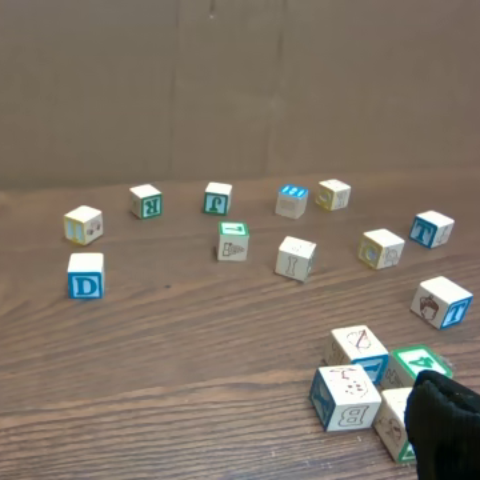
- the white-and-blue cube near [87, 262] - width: 3.1 cm
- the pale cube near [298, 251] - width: 3.2 cm
